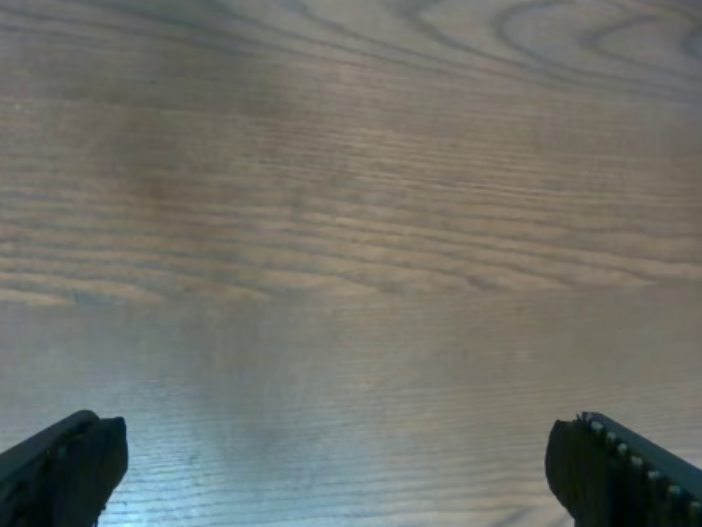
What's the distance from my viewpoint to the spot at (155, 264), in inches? Approx. 14.1 inches.
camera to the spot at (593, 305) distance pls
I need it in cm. Approx. 47.3 centimeters.
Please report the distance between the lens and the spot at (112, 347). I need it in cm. Approx. 34.1 centimeters.
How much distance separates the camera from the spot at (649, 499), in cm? Approx. 7.8 centimeters.
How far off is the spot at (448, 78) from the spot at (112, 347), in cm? Approx. 35.1 centimeters.
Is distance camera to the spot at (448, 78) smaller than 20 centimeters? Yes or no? No.
